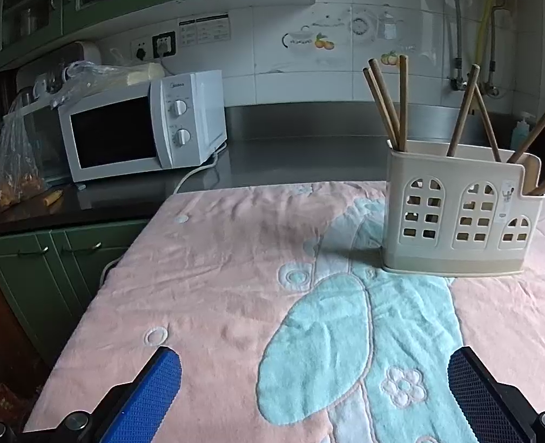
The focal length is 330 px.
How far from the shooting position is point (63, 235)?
0.747 m

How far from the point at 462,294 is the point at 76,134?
983mm

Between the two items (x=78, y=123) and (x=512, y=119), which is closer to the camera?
(x=78, y=123)

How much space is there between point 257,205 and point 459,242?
0.336 metres

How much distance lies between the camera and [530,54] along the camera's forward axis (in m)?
0.817

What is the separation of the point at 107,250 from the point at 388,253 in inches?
26.34

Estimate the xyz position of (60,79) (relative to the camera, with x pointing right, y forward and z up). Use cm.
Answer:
(-73.5, 89.4, 49.6)

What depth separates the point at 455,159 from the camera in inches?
11.34

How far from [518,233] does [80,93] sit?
1012mm

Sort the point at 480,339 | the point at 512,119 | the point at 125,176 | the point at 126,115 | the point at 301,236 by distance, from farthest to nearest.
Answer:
the point at 512,119 > the point at 125,176 > the point at 126,115 > the point at 301,236 > the point at 480,339

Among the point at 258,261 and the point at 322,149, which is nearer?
the point at 258,261

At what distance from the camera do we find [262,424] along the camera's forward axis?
21.3cm

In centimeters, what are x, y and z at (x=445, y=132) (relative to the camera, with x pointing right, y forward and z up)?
(61.6, 107.1, 34.1)

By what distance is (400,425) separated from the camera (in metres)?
0.197

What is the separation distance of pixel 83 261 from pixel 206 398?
27.57 inches

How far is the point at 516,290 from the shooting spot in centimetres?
30.0

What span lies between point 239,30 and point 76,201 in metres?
0.733

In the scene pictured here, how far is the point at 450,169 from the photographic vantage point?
0.296 meters

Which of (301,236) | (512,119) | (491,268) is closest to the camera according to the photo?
(491,268)

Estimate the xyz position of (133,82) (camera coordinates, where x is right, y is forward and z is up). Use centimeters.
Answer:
(-38.9, 80.5, 38.5)

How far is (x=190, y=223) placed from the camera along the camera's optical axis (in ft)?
1.722

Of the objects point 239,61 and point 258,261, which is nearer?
point 258,261

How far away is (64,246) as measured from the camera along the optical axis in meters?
0.760
